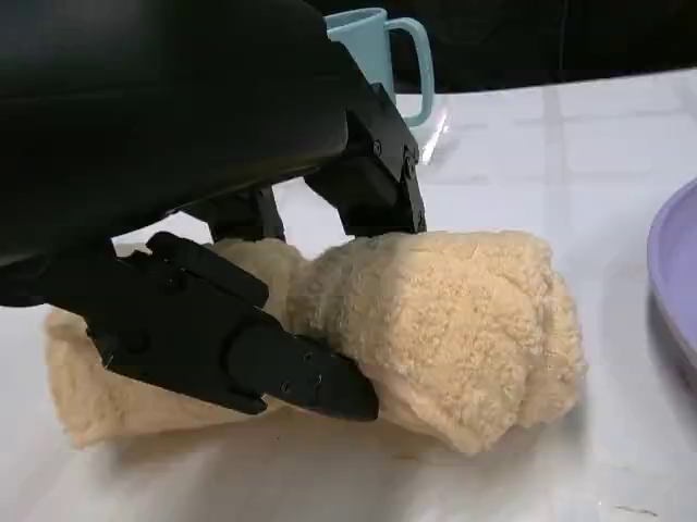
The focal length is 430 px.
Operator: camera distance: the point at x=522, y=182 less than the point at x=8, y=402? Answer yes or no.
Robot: no
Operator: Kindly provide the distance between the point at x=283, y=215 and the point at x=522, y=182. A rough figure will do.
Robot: around 0.16 m
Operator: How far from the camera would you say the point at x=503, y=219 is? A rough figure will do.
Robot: around 0.24 m
